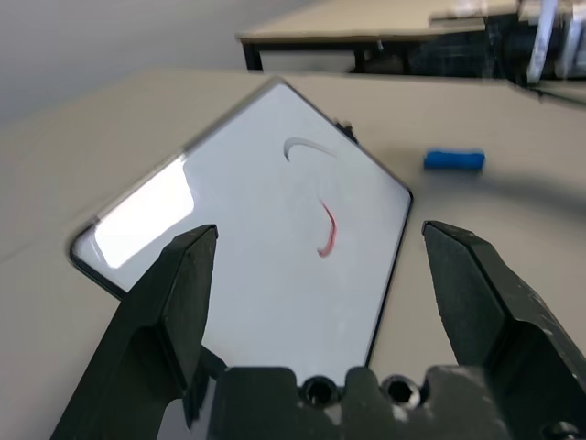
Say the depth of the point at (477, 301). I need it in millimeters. 94
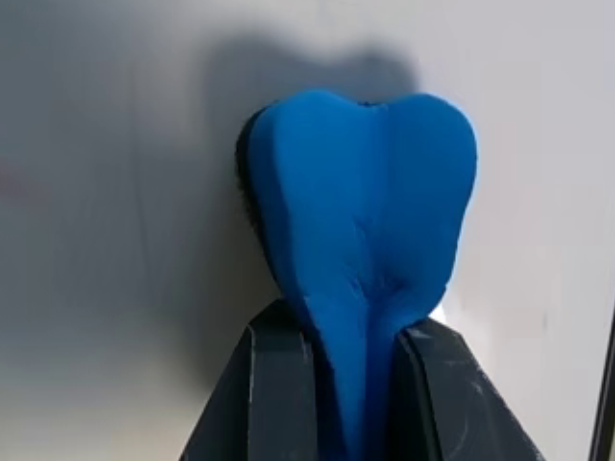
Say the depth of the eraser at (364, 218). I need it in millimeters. 108
